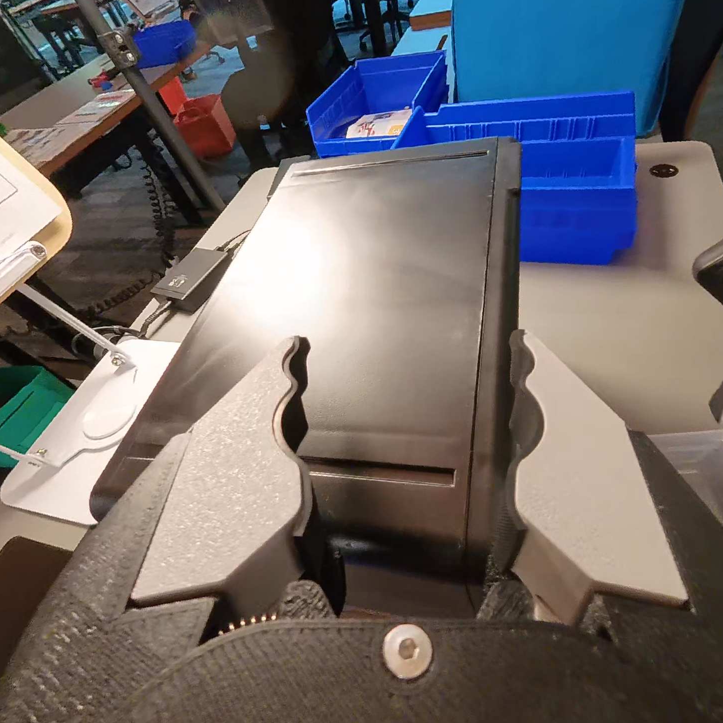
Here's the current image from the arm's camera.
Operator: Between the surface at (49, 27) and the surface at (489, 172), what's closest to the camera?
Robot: Between the surface at (489, 172) and the surface at (49, 27), the nearer to the camera turns out to be the surface at (489, 172).
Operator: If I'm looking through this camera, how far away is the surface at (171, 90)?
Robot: The surface at (171, 90) appears at a camera distance of 358 centimetres.
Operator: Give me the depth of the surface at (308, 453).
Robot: The surface at (308, 453) appears at a camera distance of 15 centimetres.
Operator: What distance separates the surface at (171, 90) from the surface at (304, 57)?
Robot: The 3D distance between the surface at (171, 90) and the surface at (304, 57) comes to 215 centimetres.
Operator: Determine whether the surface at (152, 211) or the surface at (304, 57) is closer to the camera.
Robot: When the surface at (152, 211) and the surface at (304, 57) are compared by distance to the camera, the closer is the surface at (304, 57).
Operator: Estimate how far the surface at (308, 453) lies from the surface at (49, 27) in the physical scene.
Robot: Measured point to point, the surface at (49, 27) and the surface at (308, 453) are 621 centimetres apart.
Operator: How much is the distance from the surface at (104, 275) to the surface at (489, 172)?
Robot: Measured point to point, the surface at (104, 275) and the surface at (489, 172) are 279 centimetres apart.
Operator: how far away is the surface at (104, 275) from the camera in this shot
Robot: The depth at the surface at (104, 275) is 255 centimetres.
